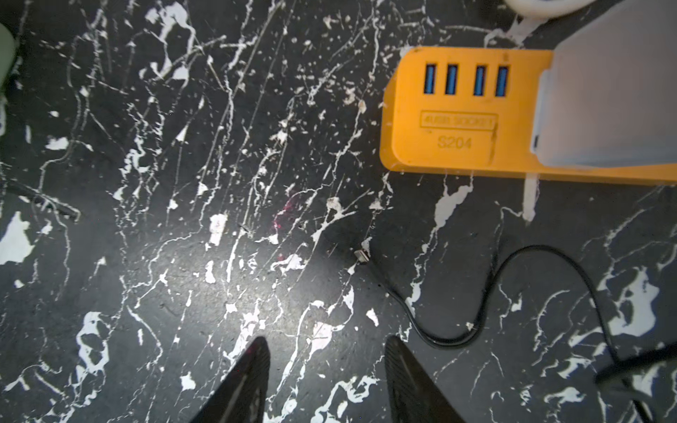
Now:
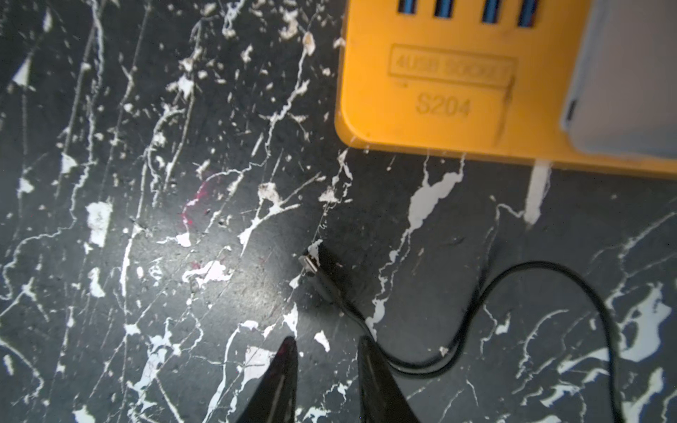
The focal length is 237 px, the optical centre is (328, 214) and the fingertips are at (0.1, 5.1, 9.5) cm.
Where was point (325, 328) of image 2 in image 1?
[374, 306]
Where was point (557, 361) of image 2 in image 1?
[567, 336]
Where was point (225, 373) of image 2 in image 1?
[297, 345]
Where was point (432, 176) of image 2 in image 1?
[450, 189]
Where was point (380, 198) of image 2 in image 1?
[413, 205]
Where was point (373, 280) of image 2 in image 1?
[411, 267]
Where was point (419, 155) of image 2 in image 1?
[439, 174]
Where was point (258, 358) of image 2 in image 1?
[323, 332]
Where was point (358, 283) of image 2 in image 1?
[399, 270]
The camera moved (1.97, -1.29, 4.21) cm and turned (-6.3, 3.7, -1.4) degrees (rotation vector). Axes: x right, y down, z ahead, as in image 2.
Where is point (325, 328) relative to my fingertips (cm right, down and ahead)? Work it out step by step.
Same point in image 1: (374, 306)
Lens distortion: small
With the camera's turn undone = (374, 306) rotated by (6.3, -3.7, 1.4) degrees = (355, 277)
Parallax in y = 277 - 328 = -51 px
Pixels from centre = 277 - 214 = 63 px
Depth = (focal length × move down - pixels from centre × move ahead) / parallax = (237 × (-1.29) - 63 × 4.21) / (-51) = (-305.73 - 265.23) / (-51) = -570.96 / (-51) = 11.2 cm
Right of the camera ≈ -0.1 cm
Down from the camera ≈ 5.0 cm
Offset = (right, down, depth) - fingertips = (-0.1, 5.0, 11.2) - (0.1, 5.1, 9.5) = (-0.2, -0.1, 1.7) cm
If I closed now, would that point be between the fingertips? no
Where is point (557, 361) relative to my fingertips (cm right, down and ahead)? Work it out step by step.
Same point in image 1: (567, 336)
Lens distortion: small
With the camera's turn undone = (567, 336) rotated by (6.3, -3.7, 1.4) degrees = (526, 304)
Parallax in y = 304 - 361 = -57 px
Pixels from centre = 304 - 214 = 90 px
Depth = (focal length × move down - pixels from centre × move ahead) / parallax = (237 × (-1.29) - 90 × 4.21) / (-57) = (-305.73 - 378.9) / (-57) = -684.63 / (-57) = 12.0 cm
Right of the camera ≈ 11.7 cm
Down from the camera ≈ 7.0 cm
Offset = (right, down, depth) - fingertips = (11.7, 7.0, 12.0) - (0.1, 5.1, 9.5) = (11.6, 1.9, 2.5) cm
If I closed now, would that point be between the fingertips? no
